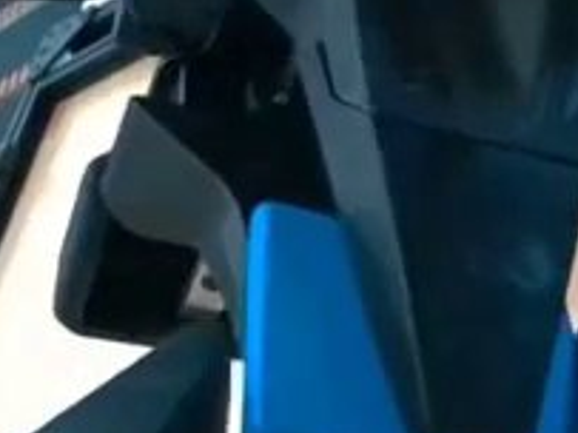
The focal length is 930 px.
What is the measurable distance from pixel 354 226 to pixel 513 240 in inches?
0.66

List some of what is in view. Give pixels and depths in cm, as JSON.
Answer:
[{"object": "blue block", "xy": [400, 405], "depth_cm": 8.9}]

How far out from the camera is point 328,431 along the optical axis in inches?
3.44

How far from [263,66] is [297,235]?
0.067 meters

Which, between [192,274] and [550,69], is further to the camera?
[192,274]

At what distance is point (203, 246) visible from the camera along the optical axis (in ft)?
0.462

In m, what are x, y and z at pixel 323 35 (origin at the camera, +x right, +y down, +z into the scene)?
(0.004, -0.021, 0.106)

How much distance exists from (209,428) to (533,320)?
3.4 cm

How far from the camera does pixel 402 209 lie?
9.2cm

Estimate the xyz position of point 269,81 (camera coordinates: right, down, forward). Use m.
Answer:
(-0.003, -0.023, 0.158)

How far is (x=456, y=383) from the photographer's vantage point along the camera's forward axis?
0.285 ft

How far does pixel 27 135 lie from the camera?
0.728 m

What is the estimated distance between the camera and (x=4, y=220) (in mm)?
689

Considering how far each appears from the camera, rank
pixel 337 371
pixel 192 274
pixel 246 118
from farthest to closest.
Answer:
pixel 192 274 > pixel 246 118 > pixel 337 371

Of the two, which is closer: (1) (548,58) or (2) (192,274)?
(1) (548,58)

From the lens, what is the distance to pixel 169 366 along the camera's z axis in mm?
93

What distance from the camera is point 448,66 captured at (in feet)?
0.346

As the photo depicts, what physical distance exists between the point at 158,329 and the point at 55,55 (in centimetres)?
60.4
